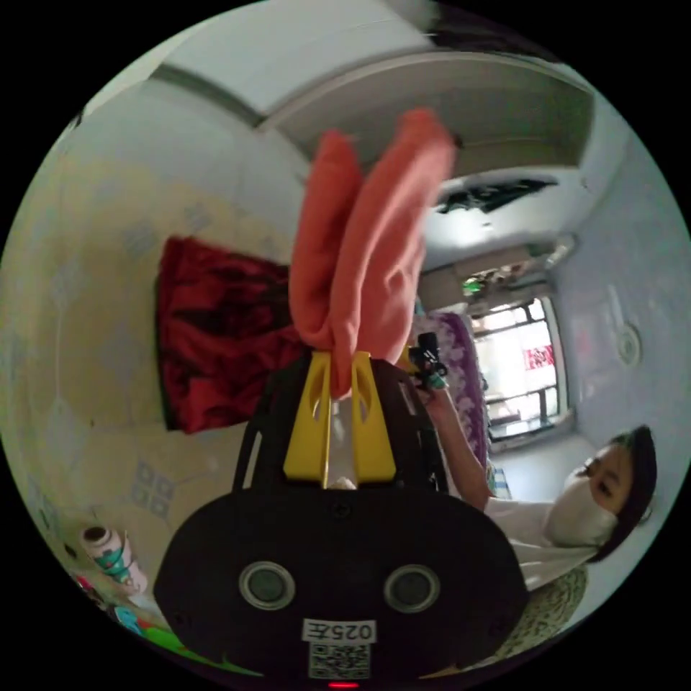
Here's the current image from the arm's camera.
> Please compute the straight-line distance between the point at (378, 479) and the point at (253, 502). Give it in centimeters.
4.1
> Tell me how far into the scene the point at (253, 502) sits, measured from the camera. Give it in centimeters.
4.5
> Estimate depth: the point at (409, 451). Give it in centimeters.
6.8
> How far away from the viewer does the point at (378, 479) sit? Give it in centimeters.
6.1
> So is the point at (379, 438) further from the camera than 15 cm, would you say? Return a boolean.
false
